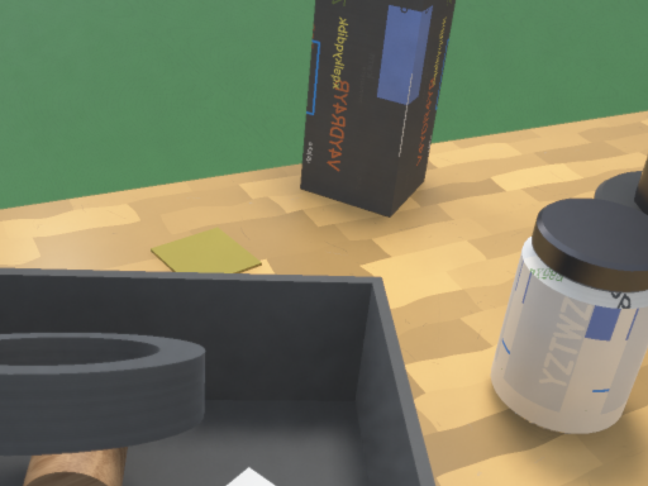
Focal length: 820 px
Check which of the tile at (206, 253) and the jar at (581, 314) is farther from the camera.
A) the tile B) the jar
A) the tile
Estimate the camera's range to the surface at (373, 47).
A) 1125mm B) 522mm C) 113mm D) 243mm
B) 522mm
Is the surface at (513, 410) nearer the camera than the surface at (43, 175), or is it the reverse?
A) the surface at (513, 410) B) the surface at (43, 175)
A) the surface at (513, 410)
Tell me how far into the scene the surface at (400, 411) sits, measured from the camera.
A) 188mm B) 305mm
B) 305mm
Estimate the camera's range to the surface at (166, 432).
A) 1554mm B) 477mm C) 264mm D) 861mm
C) 264mm
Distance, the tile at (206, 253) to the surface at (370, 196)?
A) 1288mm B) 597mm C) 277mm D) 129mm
D) 129mm
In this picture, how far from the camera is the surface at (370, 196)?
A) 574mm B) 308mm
A) 574mm
